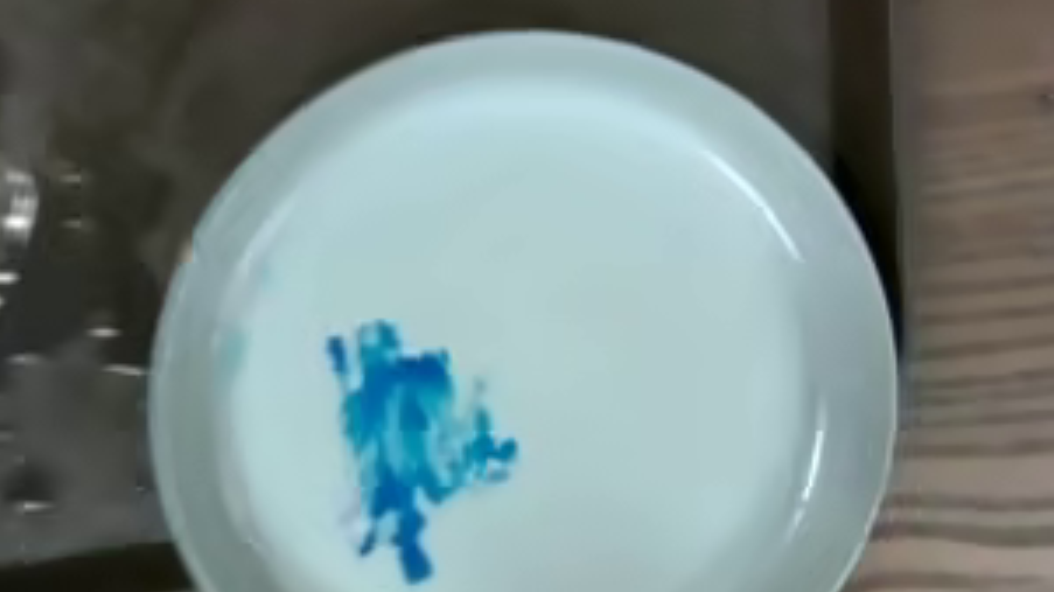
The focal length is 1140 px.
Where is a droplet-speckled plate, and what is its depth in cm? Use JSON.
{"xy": [530, 373], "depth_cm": 30.5}
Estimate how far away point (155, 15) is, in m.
0.280
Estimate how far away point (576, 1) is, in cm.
27.9
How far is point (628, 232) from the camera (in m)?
0.296
